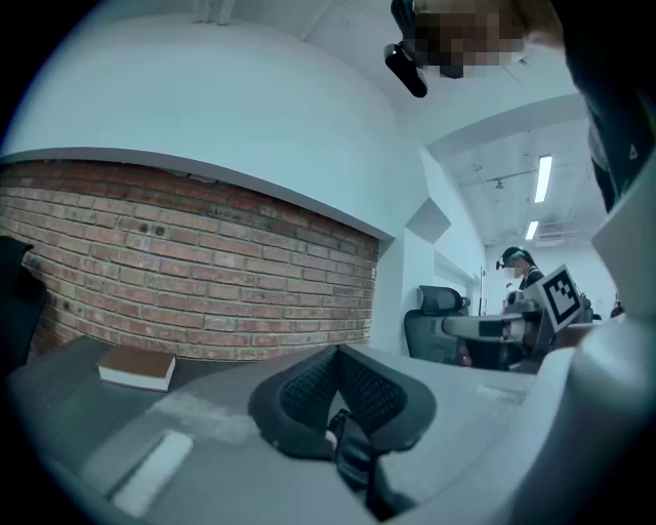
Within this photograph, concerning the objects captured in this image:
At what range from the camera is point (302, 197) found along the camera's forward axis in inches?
21.92

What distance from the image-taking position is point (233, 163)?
0.40 m

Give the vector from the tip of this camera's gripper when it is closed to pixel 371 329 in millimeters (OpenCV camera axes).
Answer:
(235, 335, 748)

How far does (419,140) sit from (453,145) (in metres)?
0.27

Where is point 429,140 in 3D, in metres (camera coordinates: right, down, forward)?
(0.685, -0.851, 0.786)

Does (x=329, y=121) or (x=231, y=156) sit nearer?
(x=231, y=156)

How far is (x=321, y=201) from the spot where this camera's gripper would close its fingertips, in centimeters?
56.0

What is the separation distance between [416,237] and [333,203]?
58.0 centimetres

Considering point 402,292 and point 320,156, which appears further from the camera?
point 402,292

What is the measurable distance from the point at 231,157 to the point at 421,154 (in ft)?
3.29

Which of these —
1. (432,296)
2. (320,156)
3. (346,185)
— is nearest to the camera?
(320,156)

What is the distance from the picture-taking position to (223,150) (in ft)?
1.26

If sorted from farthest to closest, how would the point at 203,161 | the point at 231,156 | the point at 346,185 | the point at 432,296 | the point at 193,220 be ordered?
the point at 432,296, the point at 346,185, the point at 193,220, the point at 231,156, the point at 203,161

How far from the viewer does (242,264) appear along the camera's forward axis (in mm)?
535

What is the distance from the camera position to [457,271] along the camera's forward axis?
62.32 inches

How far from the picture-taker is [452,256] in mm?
1363

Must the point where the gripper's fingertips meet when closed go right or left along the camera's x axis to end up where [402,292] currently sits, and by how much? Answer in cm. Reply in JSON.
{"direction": "right", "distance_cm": 36.4}

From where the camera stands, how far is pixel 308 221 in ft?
2.28

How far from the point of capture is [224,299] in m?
0.49

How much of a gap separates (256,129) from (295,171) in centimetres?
23.4

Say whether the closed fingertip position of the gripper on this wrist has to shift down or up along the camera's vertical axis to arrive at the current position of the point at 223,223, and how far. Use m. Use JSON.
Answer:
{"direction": "up", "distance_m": 0.208}

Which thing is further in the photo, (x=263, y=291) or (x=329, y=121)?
(x=329, y=121)

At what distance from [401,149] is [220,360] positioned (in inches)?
59.62

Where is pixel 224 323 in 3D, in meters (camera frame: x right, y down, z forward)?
(-0.385, 0.217, 0.480)

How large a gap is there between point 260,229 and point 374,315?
0.75 m

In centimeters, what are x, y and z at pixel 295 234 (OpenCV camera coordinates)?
(-15.2, -13.1, 65.9)

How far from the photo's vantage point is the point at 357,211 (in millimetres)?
683
